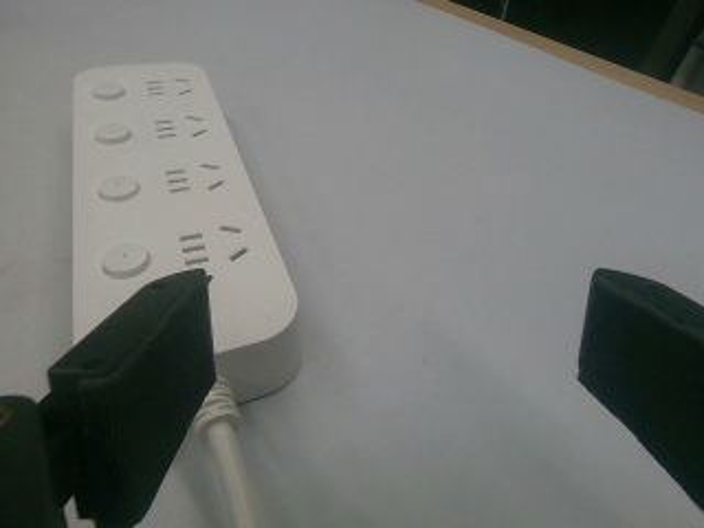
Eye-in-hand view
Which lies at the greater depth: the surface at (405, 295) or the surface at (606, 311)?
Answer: The surface at (405, 295) sits farther back.
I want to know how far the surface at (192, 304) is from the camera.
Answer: Close to 84 millimetres.
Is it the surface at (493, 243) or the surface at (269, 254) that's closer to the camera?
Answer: The surface at (269, 254) is closest.
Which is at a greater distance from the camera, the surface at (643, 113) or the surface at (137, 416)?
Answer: That would be the surface at (643, 113).
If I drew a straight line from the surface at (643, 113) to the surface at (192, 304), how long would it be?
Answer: My estimate is 402 millimetres.
